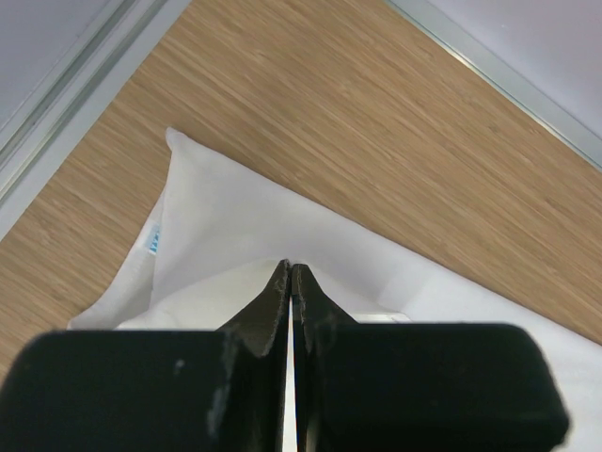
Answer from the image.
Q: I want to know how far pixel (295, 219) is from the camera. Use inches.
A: Approximately 11.9 inches.
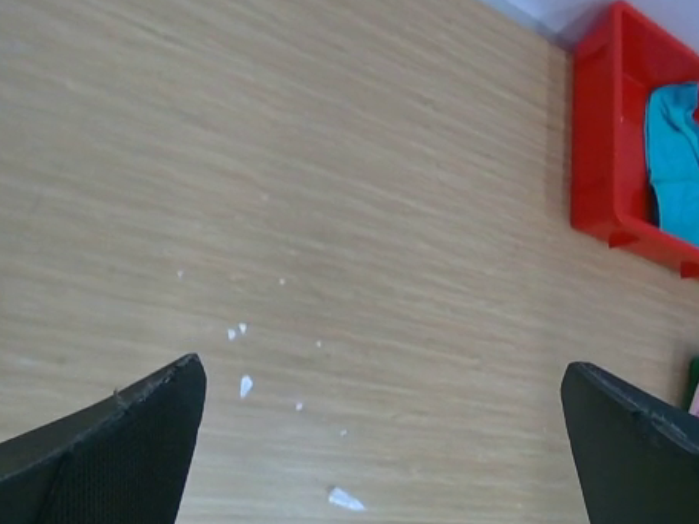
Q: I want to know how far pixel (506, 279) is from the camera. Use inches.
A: Approximately 24.4 inches.
